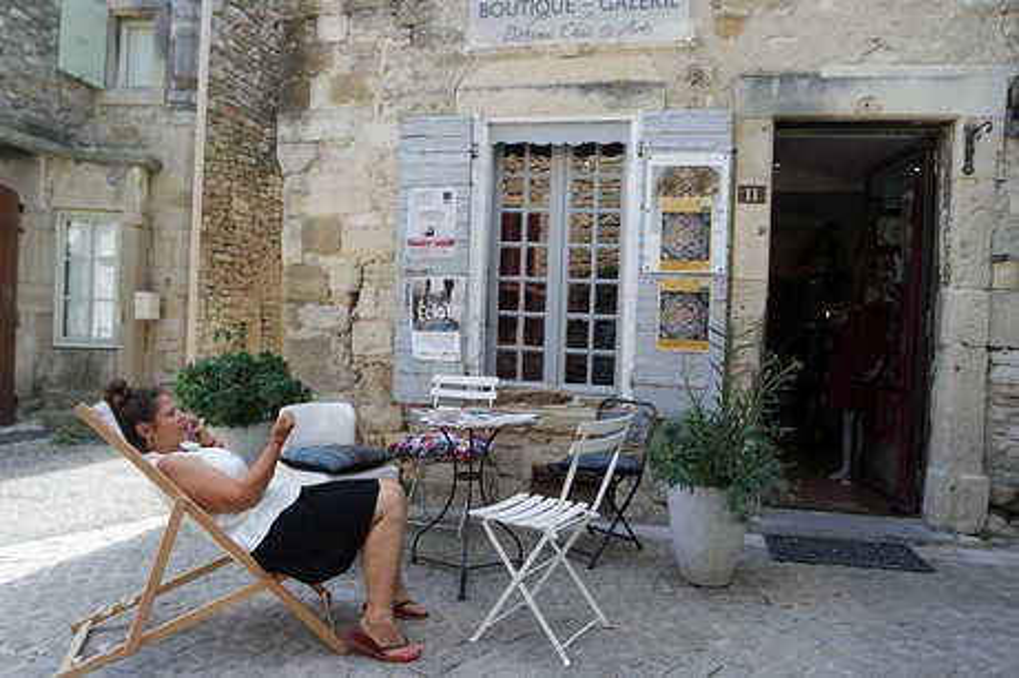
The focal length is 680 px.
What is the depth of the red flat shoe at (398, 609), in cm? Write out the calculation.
Edges: (360, 608), (427, 611)
True size parallel to the image plane ~ 26.2 cm
Size in the image = sqrt((427 - 360)**2 + (611 - 608)**2) = 67 px
Depth = focal length * true size / size in the image = 680 * 26.2 / 67 = 265.9 cm
